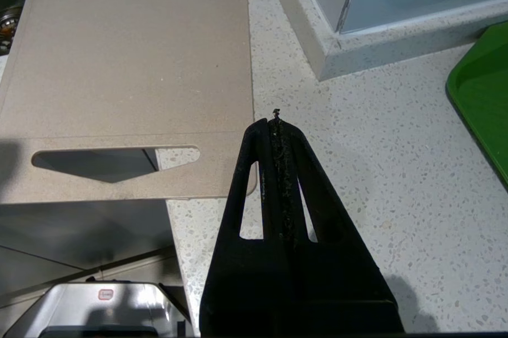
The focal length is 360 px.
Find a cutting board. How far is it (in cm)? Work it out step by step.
Position in the image: (127, 76)
Edges: (4, 73), (250, 73)
Apparent size = 250 − 4 = 246 px
Physical size ≈ 26.2 cm
Depth = focal length × physical size ÷ apparent size = 360 × 26.2 ÷ 246 = 38.3 cm
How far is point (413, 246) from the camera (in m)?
0.300
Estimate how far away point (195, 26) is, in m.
0.399
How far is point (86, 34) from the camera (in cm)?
39.6
